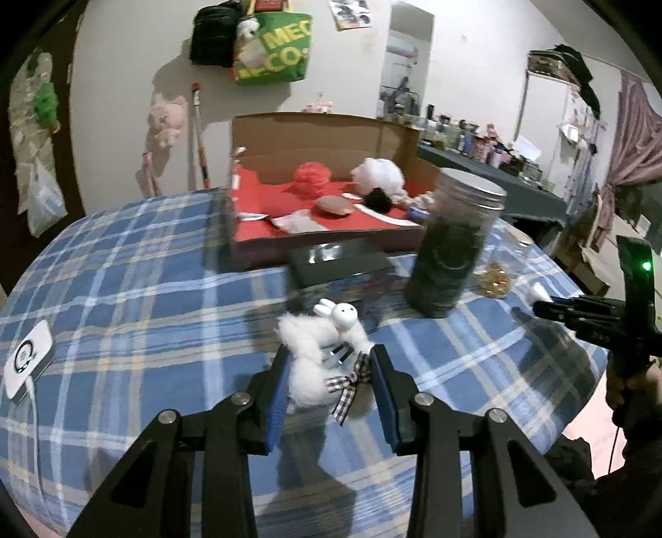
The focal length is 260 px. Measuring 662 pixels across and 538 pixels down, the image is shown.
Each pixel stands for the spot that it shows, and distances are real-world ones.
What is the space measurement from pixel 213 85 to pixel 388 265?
4.264 ft

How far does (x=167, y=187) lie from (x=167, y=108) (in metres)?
0.436

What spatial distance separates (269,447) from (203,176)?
1.271 m

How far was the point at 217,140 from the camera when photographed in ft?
3.355

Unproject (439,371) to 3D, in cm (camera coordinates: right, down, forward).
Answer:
(8.4, 6.5, 17.9)

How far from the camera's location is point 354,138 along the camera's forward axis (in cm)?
42.7

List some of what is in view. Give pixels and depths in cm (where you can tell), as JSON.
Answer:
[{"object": "black box", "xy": [339, 260], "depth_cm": 16.3}, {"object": "cardboard box", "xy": [314, 128], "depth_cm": 39.2}, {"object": "white mesh puff", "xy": [379, 174]}, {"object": "black pompom", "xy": [379, 198], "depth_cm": 37.1}, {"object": "fluffy white rabbit toy", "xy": [318, 352], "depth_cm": 11.8}, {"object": "blue plaid tablecloth", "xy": [123, 269], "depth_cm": 22.3}]

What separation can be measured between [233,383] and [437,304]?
180 millimetres

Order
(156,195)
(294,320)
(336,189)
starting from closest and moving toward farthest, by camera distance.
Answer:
(294,320)
(336,189)
(156,195)

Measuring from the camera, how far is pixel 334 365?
0.395 feet

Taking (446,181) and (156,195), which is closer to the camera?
(446,181)

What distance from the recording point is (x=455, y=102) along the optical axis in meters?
1.175

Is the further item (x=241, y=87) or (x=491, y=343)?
(x=241, y=87)

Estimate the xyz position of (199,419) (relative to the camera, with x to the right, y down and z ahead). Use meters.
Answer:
(-0.045, 0.045, 0.070)

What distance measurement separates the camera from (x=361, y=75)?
98.5cm

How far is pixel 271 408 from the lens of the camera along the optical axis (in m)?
0.076

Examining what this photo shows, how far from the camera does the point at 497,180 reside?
2.791 ft

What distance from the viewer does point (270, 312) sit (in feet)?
0.679
